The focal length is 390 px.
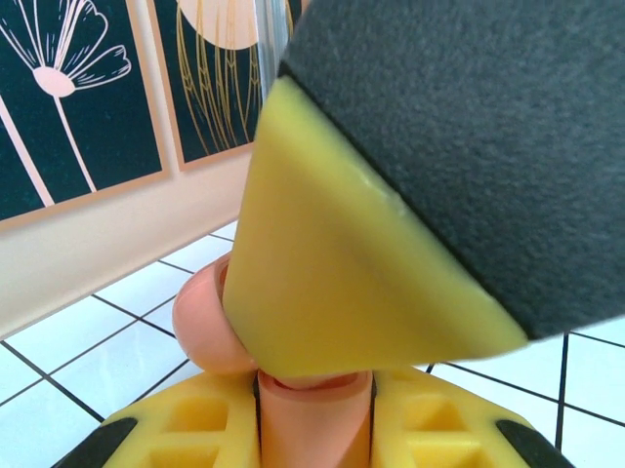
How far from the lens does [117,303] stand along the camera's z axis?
45.9 cm

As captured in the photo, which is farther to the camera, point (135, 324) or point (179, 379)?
point (135, 324)

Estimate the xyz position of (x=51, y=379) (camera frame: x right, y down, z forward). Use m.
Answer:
(-0.239, 0.132, 0.352)

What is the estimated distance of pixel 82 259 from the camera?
505mm

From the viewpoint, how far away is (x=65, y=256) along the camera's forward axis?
0.49m

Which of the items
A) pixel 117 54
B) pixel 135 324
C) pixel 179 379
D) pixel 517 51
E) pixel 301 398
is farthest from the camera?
pixel 117 54

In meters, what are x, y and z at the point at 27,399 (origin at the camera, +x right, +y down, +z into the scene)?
(-0.246, 0.142, 0.333)

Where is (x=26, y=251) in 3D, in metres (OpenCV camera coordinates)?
(-0.332, 0.017, 0.447)

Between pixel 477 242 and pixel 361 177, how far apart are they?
12mm

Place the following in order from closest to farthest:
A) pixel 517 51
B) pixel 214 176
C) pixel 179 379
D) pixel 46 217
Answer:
pixel 517 51 → pixel 179 379 → pixel 46 217 → pixel 214 176

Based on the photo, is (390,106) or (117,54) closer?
(390,106)

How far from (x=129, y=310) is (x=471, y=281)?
47.5 cm

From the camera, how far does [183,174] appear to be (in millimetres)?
615

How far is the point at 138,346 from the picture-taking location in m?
0.39

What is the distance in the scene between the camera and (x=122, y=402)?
324 millimetres

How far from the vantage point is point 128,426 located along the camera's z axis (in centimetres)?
6.0

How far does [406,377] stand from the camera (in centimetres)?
7.6

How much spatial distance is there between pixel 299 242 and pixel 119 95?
1.826ft

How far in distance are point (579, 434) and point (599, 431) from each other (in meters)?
0.01

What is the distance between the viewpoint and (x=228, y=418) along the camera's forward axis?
2.48 inches

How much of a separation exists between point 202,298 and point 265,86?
2.420 feet

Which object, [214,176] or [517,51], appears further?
[214,176]
